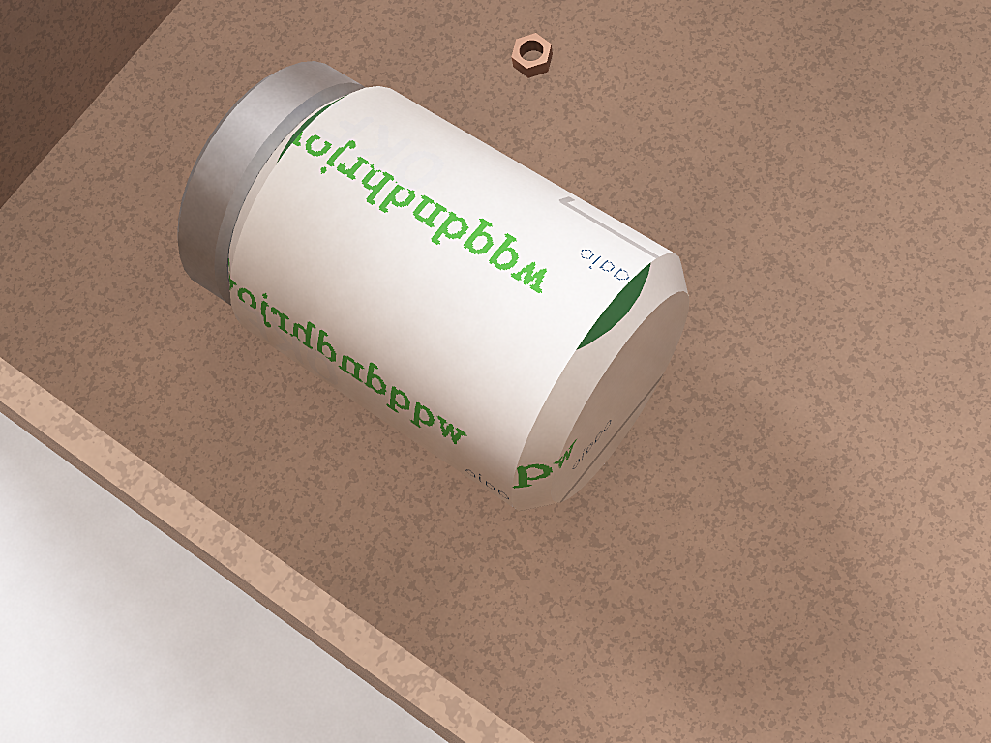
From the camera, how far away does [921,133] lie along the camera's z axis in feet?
1.20

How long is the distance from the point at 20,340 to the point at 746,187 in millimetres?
191

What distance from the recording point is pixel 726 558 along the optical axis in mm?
334

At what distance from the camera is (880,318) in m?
0.35

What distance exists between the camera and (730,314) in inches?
13.99

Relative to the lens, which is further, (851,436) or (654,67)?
(654,67)

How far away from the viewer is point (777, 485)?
0.34 m

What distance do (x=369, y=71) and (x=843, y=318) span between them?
143 millimetres

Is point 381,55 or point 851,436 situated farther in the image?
point 381,55

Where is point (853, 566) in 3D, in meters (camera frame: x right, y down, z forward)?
(0.082, 0.045, 0.330)

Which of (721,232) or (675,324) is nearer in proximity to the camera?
(675,324)

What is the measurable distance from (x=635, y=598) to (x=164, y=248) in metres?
0.15

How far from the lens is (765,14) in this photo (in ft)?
1.26

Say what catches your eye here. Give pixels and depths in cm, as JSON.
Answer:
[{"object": "nut", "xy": [531, 45], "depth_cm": 38.6}]

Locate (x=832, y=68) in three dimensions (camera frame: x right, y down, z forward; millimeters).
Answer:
(88, -79, 376)

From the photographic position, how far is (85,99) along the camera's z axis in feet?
1.30

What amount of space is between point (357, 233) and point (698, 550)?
109 mm

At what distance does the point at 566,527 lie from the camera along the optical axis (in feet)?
1.12
